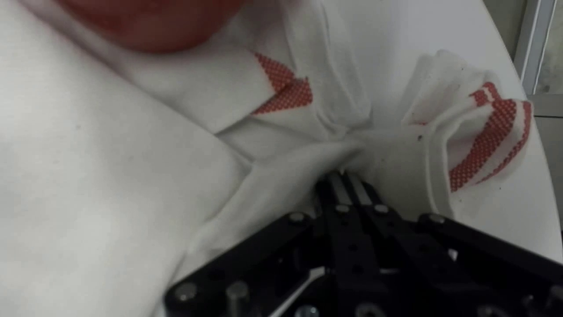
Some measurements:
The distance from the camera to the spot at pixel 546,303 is 9.1 cm.
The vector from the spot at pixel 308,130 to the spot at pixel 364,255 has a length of 8.2 cm.
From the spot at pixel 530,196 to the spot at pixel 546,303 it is 15.0 cm.
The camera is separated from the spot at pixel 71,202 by 13.5 cm.
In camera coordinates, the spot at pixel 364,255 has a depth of 9.5 cm.
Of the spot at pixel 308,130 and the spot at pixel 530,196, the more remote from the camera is the spot at pixel 530,196.
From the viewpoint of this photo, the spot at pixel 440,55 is 16.7 cm away.
